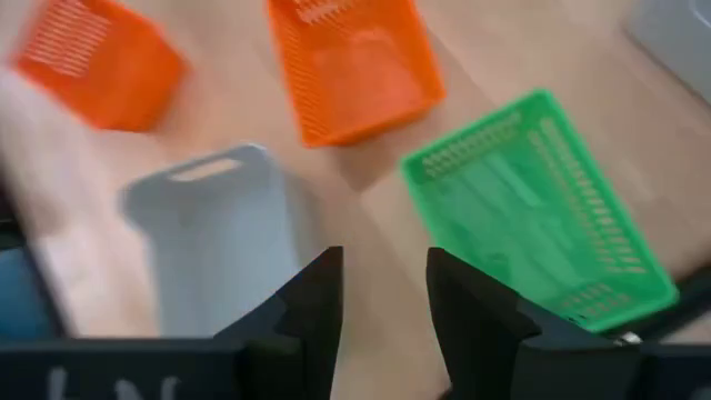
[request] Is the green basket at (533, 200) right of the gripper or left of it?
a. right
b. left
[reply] a
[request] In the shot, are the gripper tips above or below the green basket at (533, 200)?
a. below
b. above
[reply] a
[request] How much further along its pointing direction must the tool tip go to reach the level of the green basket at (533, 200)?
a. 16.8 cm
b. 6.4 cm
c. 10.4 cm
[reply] a
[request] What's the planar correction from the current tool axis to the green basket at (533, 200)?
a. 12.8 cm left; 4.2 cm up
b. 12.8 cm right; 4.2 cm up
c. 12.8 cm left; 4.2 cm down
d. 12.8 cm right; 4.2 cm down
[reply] d
